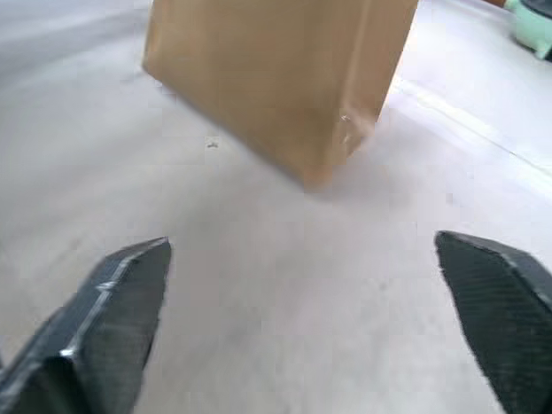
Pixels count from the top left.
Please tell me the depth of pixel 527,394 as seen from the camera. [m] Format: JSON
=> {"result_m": 0.066}
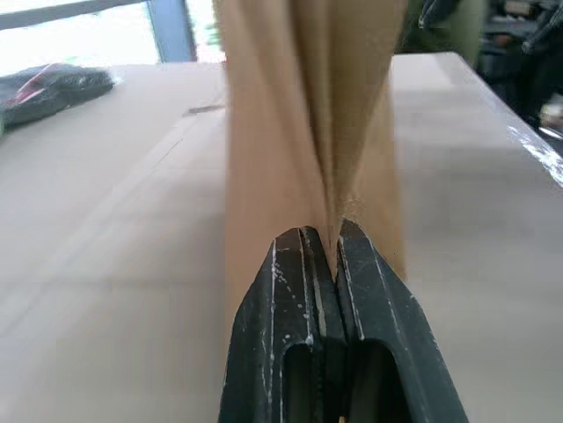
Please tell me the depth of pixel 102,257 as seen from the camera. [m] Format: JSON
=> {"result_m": 0.227}
